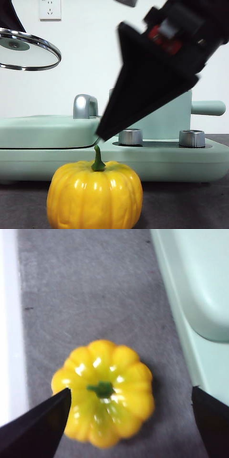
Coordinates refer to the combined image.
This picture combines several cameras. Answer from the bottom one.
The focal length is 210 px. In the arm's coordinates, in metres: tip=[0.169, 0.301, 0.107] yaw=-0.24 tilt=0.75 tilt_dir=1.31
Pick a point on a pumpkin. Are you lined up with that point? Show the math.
Pumpkin: pixel (102, 391)
Where the gripper would land if it went straight down: (131, 401)
Gap right in the picture ≈ -0.021 m
Gap up in the picture ≈ 0.007 m
Picture right, in the arm's axes = (cos(yaw), sin(yaw)) = (cos(-0.24), sin(-0.24)) = (0.971, -0.238)
Picture up, in the arm's axes = (-sin(yaw), cos(yaw)) = (0.238, 0.971)
Move = gap right × picture right + gap up × picture up = -0.021 × (0.971, -0.238) + 0.007 × (0.238, 0.971) = (-0.019, 0.012) m
New position = tip + move = (0.169, 0.301) + (-0.019, 0.012) = (0.150, 0.313) m
Distance to move = √((-0.019)² + 0.012²) = 0.022 m
Lined up (within 0.02 m)? 0.022 ≥ 0.02, so no
